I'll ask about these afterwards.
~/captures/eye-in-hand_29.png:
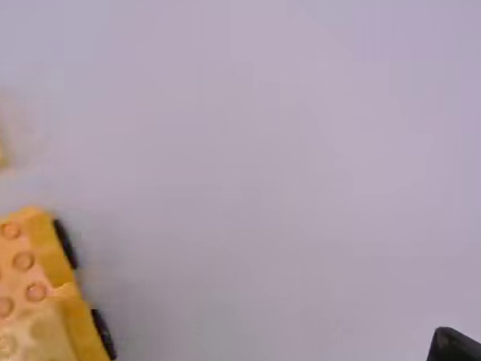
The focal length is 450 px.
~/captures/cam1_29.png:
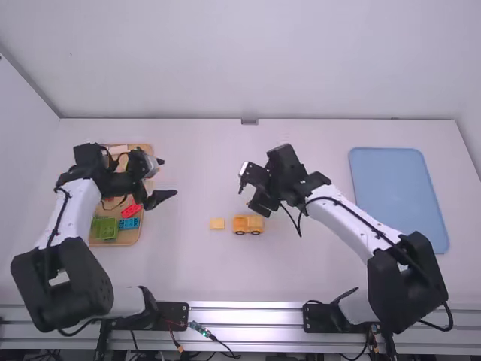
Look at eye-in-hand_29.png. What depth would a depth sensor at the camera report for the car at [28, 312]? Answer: ~7 inches
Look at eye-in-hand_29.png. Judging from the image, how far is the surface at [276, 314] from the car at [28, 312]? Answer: ~5 inches
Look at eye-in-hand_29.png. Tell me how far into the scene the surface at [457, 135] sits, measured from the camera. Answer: ~12 inches
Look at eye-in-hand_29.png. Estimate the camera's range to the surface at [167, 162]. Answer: ~10 inches
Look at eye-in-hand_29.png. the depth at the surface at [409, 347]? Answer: ~10 inches
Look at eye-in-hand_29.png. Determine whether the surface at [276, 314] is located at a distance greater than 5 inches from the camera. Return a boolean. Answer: true
